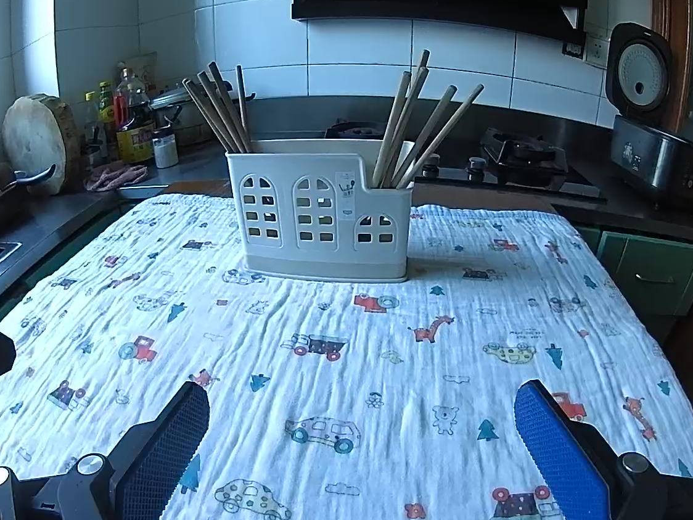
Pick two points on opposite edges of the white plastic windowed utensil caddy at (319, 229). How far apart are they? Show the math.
True size ≈ 15.8 cm
Opposite edges: (319, 139), (319, 280)
Size in pixels = 280 - 139 = 141 px
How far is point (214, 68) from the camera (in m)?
0.30
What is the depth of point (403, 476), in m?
0.22
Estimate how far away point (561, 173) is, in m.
0.85
